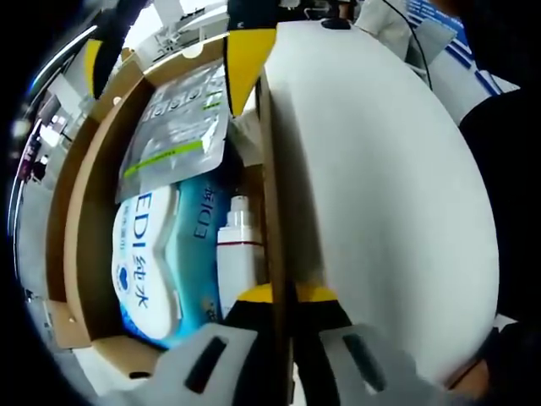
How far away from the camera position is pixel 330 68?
23.0 centimetres

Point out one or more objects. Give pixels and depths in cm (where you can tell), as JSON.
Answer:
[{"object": "shoe box", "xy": [272, 169]}, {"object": "white table", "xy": [380, 186], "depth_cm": 15.7}, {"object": "silver pouch", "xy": [177, 127], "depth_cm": 11.0}, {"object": "white bottle", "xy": [239, 249], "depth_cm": 11.1}, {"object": "blue wipes pack", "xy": [156, 262], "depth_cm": 8.0}]

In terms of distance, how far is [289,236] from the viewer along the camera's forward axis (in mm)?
147

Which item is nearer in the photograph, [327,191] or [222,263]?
[222,263]

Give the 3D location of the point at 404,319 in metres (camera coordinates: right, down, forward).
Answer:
(0.117, 0.108, 0.112)

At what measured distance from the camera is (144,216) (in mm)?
90

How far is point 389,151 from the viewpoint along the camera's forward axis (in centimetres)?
17.0

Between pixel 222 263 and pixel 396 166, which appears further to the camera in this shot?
pixel 396 166

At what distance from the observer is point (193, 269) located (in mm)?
94

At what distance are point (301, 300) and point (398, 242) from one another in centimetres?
11.4

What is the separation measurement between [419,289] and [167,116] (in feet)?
0.934

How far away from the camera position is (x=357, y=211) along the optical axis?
15.1cm

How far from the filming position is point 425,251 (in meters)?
0.131

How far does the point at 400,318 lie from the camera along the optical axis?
11.3 centimetres

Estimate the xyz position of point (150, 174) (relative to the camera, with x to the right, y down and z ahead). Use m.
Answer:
(-0.092, -0.021, 0.099)

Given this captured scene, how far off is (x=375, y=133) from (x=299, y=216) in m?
0.138

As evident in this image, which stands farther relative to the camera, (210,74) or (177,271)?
(210,74)

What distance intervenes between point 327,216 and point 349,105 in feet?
0.517
